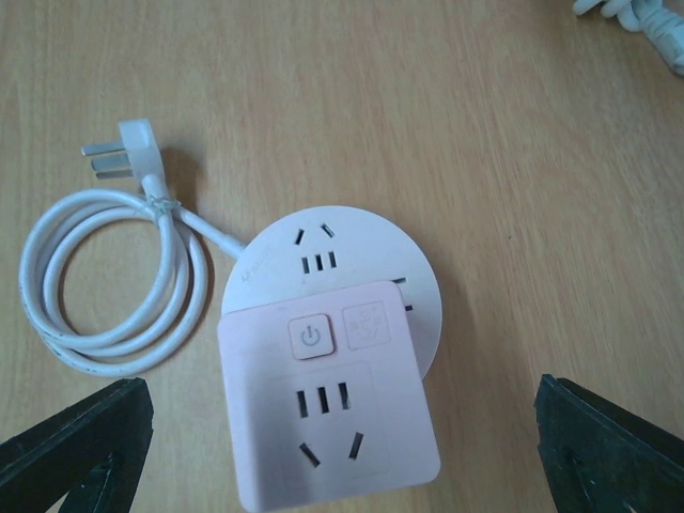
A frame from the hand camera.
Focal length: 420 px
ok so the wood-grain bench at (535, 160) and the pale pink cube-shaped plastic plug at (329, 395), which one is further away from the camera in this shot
the wood-grain bench
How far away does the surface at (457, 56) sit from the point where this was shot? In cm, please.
24.6 centimeters
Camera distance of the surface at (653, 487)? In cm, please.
6.0 centimeters
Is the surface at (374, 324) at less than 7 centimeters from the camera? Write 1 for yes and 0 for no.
0
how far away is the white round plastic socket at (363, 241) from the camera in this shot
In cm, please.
19.5 centimeters
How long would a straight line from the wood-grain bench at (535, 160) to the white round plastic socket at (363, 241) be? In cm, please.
10.8 centimeters
